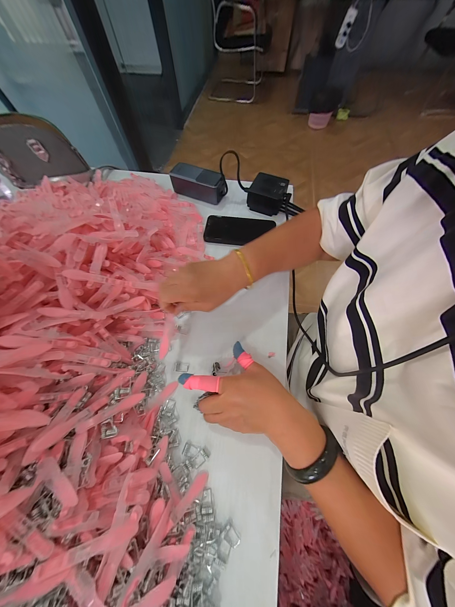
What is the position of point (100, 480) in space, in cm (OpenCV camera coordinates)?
(-14.9, 20.7, 22.4)

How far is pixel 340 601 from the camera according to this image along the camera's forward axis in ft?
2.000

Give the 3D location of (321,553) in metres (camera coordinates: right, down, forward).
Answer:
(0.303, 0.802, 0.615)

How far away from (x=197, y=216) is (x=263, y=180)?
17.4 cm

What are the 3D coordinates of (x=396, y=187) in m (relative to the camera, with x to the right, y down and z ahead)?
(0.182, -0.124, 0.206)

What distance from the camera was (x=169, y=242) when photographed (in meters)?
0.394

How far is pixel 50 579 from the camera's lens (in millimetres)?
166

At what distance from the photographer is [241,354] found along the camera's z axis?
0.964ft

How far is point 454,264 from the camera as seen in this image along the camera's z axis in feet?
0.535

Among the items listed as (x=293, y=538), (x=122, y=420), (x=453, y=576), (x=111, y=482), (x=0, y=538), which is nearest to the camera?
(x=453, y=576)

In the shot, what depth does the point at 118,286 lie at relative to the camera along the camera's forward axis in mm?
313

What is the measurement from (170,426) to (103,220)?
14.44 inches

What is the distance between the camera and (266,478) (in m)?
0.255

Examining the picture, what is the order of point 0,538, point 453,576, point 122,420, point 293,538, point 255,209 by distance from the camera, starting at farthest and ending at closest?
point 293,538 → point 255,209 → point 122,420 → point 0,538 → point 453,576

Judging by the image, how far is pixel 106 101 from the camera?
978 millimetres

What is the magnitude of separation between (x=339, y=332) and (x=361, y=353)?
3.9 cm

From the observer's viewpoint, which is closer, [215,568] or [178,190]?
[215,568]

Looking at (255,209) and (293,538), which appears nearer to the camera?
(255,209)

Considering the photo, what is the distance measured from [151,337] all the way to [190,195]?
37.5cm

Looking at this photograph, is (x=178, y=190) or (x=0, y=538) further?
(x=178, y=190)

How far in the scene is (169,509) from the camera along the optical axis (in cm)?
23.1

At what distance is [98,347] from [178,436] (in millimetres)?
175

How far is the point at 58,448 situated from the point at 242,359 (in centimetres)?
23.8
